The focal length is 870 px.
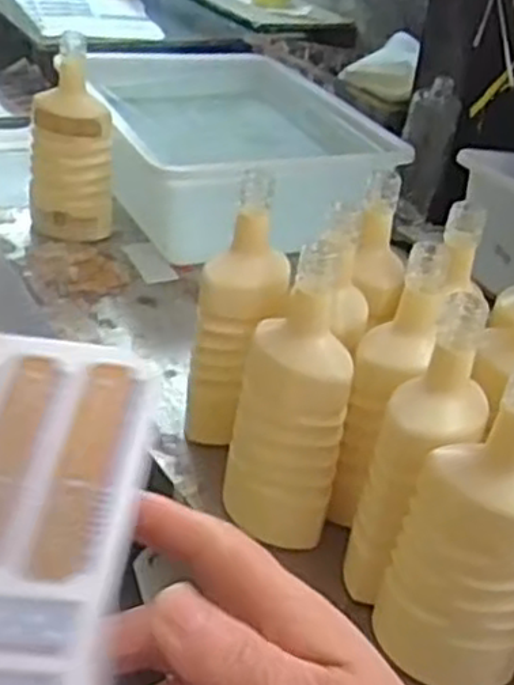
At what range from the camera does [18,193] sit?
51.49 inches

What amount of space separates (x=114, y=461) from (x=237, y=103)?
1298 mm

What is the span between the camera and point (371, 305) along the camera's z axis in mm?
797

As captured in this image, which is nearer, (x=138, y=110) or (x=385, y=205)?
(x=385, y=205)

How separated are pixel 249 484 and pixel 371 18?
1.485 m

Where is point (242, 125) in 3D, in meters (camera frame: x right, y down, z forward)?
(-0.022, -0.356, 1.458)

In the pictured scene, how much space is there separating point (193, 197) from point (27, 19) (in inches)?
31.71

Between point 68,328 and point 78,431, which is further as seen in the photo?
point 68,328

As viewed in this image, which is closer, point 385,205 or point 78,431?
point 78,431

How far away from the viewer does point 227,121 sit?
1.477 metres

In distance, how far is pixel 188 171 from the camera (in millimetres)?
1097

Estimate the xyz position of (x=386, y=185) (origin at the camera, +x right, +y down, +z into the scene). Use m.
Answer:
(0.121, -0.144, 0.808)

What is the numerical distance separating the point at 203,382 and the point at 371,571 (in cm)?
24.8

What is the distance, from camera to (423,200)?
1331 millimetres

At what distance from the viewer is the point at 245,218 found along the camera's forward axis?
754 mm

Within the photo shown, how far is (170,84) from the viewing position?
1.590m

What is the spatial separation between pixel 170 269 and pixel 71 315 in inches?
6.55

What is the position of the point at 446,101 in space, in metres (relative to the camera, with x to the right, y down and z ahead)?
(0.266, -0.335, 1.223)

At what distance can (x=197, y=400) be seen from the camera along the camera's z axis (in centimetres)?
81.6

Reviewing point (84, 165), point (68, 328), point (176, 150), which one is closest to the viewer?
point (68, 328)

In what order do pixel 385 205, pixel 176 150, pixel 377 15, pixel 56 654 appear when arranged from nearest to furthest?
pixel 56 654 < pixel 385 205 < pixel 176 150 < pixel 377 15

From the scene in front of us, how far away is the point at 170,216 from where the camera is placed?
110.7 cm

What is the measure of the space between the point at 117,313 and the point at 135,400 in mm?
730
